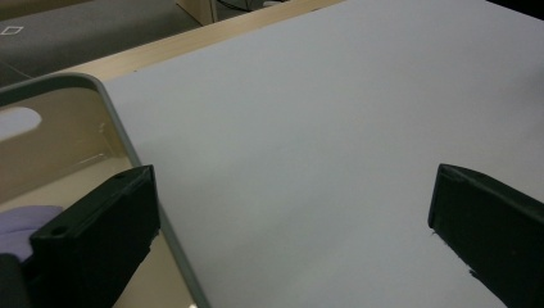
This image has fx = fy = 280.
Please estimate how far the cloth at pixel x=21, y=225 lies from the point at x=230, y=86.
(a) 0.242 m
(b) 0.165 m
a
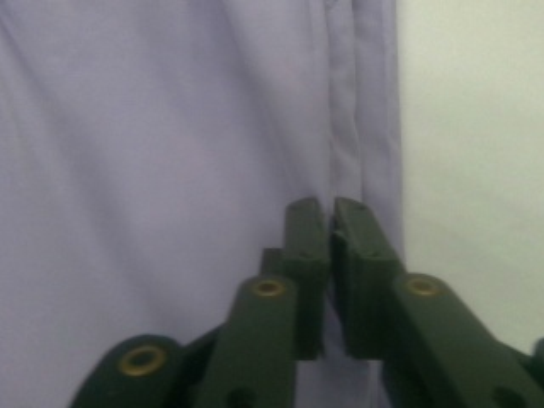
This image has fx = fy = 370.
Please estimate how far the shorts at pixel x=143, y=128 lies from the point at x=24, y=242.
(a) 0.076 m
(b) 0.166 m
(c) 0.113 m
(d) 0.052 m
d
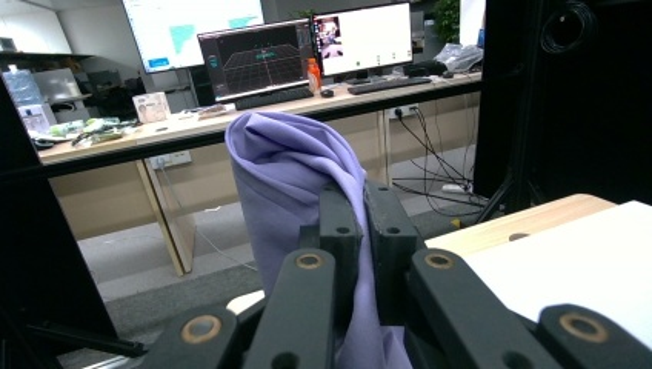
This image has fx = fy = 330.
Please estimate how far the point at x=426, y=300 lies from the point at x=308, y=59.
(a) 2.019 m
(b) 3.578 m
a
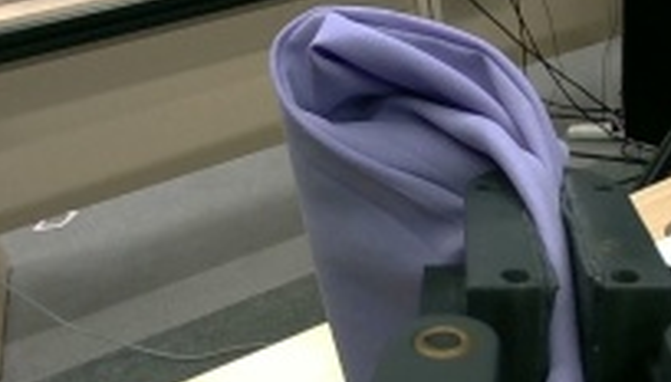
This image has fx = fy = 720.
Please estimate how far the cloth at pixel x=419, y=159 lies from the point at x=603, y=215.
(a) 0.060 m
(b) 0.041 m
b
